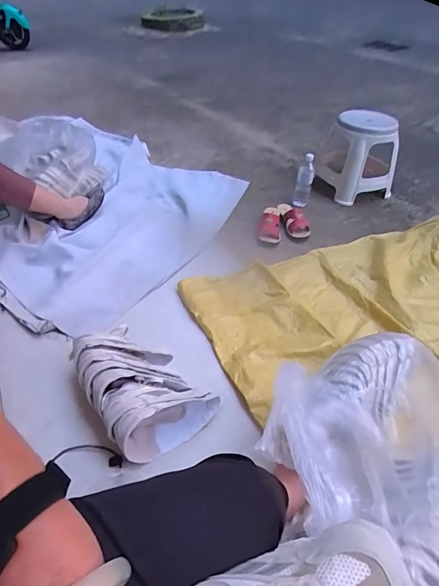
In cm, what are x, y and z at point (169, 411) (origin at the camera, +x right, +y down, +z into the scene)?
(-11.1, 26.3, 80.6)

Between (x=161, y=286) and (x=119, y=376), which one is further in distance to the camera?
(x=161, y=286)

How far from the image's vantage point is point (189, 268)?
1250 mm

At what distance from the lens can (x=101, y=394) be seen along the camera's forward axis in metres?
0.744

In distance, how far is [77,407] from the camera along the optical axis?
87.7 centimetres

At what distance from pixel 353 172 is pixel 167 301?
101.4cm

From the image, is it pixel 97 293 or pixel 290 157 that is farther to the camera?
pixel 290 157

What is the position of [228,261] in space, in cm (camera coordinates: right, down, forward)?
(3.3, -11.2, 127.7)

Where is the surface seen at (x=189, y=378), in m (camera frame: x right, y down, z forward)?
(-0.075, 0.217, 0.915)

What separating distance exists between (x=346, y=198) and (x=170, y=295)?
962 mm

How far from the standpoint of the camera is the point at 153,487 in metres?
0.376

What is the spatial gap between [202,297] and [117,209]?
0.625 m

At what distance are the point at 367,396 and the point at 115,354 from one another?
53.8cm

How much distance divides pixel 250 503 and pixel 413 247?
123.7 cm

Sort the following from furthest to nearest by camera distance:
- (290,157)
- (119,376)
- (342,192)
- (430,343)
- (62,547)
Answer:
(290,157) > (342,192) > (430,343) > (119,376) > (62,547)

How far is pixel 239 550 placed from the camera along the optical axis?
34.6 cm

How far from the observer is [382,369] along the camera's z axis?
778 mm

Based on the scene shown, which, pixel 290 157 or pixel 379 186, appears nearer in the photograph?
pixel 379 186

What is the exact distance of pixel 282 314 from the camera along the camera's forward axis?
3.456 ft

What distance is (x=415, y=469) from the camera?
2.130 feet

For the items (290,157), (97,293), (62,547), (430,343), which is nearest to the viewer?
(62,547)

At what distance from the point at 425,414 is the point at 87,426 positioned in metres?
0.724

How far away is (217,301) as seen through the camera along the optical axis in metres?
1.088
